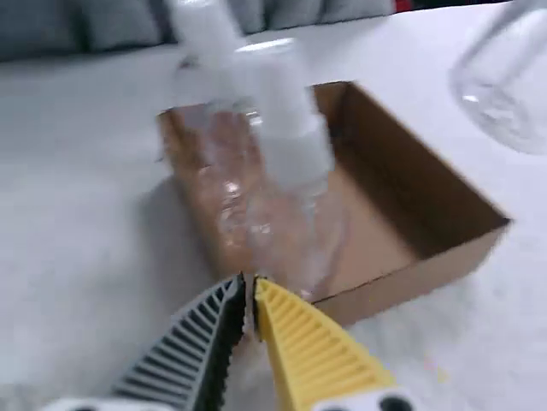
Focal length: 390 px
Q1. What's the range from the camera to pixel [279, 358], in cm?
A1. 9.3

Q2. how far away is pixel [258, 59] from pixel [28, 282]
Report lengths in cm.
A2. 18.0

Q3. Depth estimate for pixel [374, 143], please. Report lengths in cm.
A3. 29.1

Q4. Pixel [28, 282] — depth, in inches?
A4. 8.3

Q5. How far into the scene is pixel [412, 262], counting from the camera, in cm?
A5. 23.5

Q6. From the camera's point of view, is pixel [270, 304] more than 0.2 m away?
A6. no

